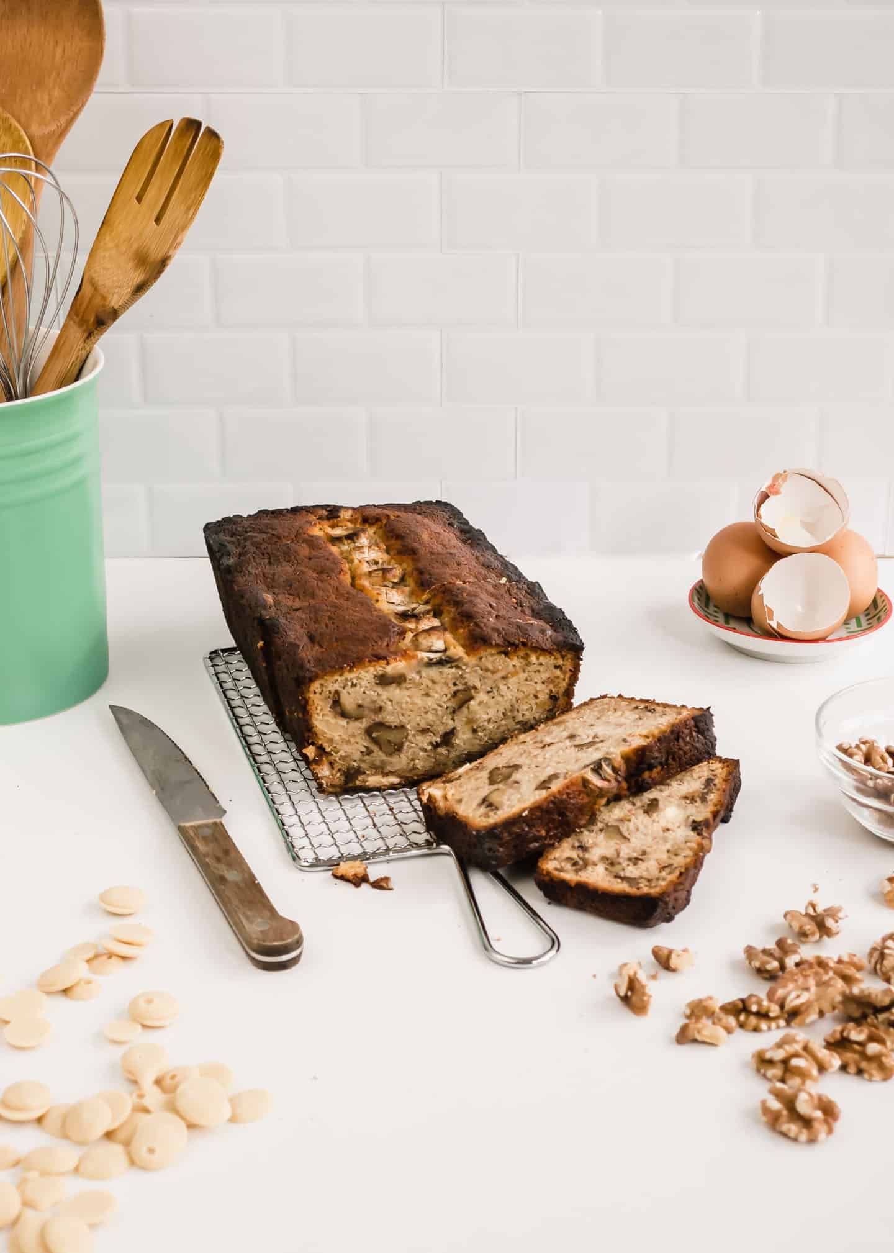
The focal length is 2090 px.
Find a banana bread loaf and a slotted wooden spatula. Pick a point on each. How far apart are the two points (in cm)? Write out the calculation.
Banana bread loaf: at (390, 637), depth ≈ 87.1 cm
Slotted wooden spatula: at (134, 238), depth ≈ 86.4 cm
Gap across the image ≈ 19.6 cm
Depth gap = 87.1 - 86.4 = 0.7 cm
Total distance = √(gap across the image² + depth gap²) = √(19.6² + 0.7²) = 19.6 cm
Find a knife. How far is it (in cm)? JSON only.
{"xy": [212, 844], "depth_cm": 82.5}
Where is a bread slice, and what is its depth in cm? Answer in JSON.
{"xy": [562, 776], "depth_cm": 83.0}
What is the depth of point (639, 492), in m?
1.13
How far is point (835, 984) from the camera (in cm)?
75.4
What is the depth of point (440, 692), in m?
0.87
